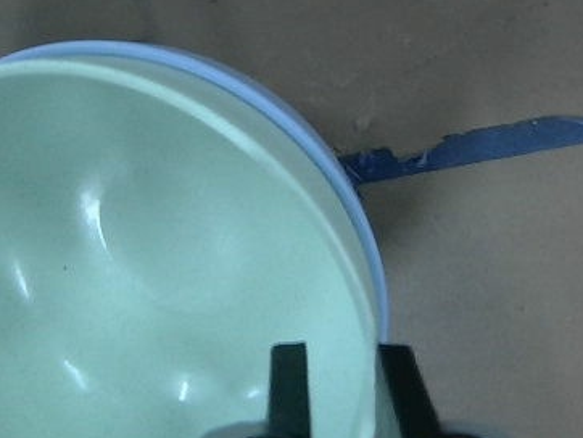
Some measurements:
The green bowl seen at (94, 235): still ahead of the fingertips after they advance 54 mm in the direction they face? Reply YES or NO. YES
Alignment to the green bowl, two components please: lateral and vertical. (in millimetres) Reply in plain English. To aim the arm at the green bowl, jog it 72 mm to the left and 17 mm up.
